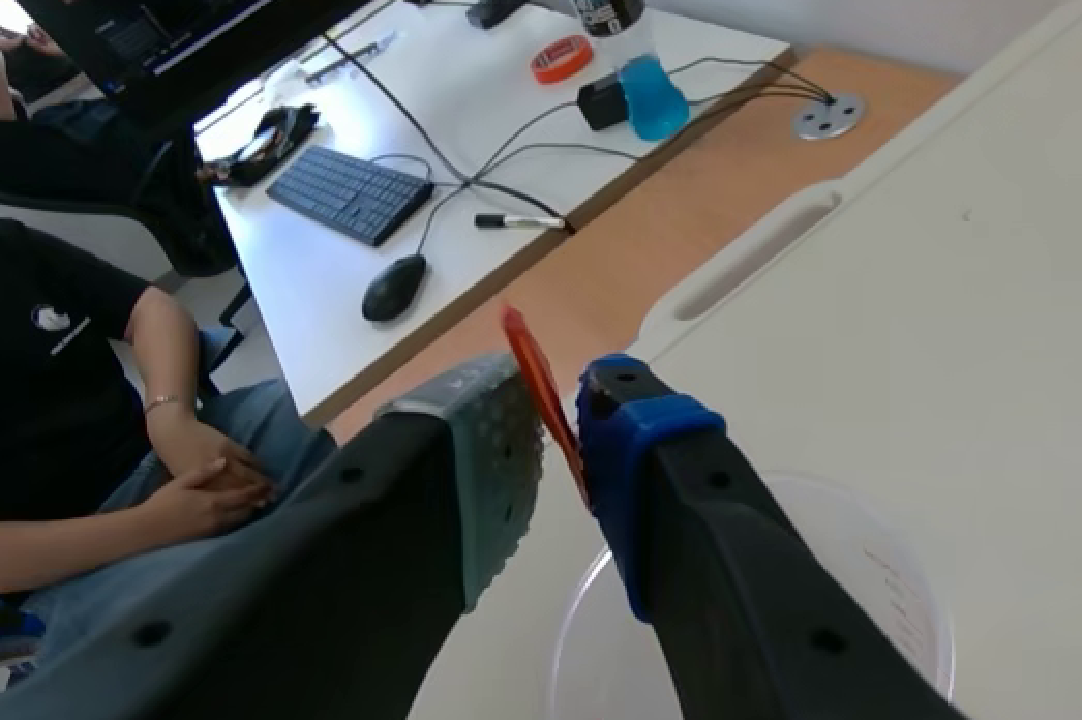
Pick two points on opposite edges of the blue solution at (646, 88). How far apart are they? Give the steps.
Real span ≈ 9.3 cm
Opposite edges: (632, 60), (670, 136)
Span in the image = √((670 - 632)² + (136 - 60)²) = 85 px
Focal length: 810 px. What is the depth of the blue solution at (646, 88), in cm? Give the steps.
Distance from the camera = focal length × real span / span in the image = 810 × 9.3 / 85 = 88.6 cm
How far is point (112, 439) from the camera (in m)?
1.109
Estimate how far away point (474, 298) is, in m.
0.883
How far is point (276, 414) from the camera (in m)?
1.179
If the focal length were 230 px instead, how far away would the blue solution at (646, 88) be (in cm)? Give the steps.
Distance from the camera = focal length × real span / span in the image = 230 × 9.3 / 85 = 25.2 cm
